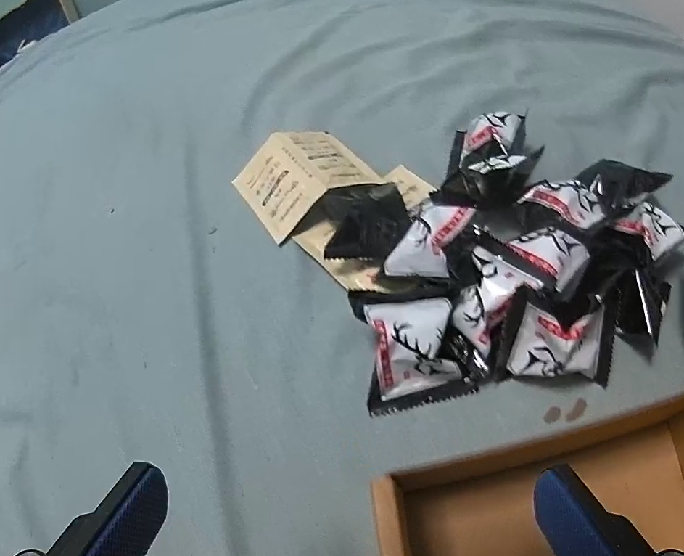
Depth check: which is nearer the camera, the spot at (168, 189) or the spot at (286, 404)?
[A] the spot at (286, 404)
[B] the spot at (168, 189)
A
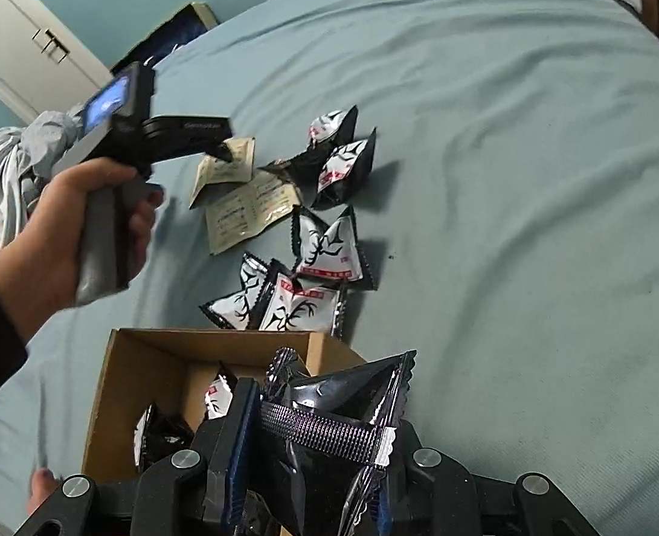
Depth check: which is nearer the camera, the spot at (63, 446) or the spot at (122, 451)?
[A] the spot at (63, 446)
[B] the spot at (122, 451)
B
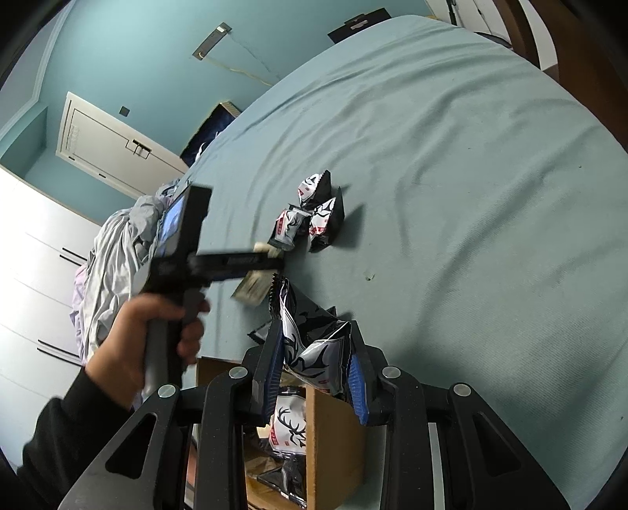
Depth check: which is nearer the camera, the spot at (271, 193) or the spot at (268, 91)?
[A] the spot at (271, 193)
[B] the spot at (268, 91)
A
